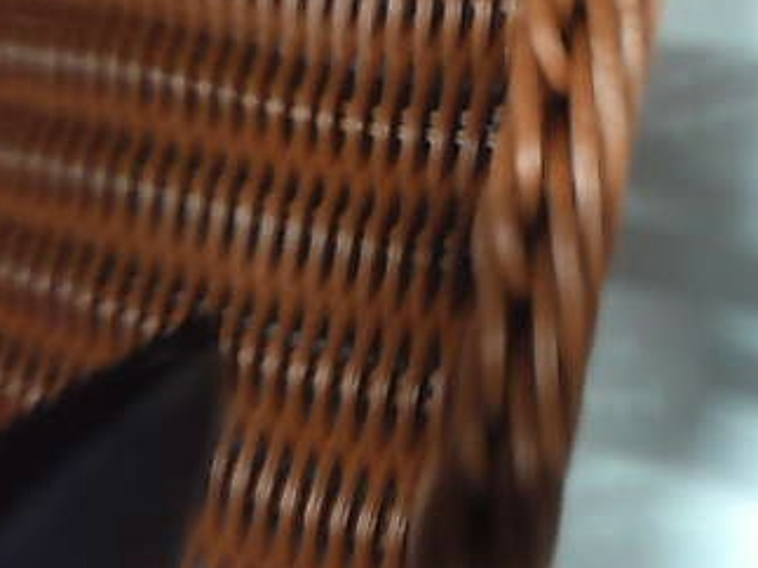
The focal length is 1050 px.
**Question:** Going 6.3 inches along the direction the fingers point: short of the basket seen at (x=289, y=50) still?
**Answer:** no

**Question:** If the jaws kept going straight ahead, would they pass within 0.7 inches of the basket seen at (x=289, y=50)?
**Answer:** no

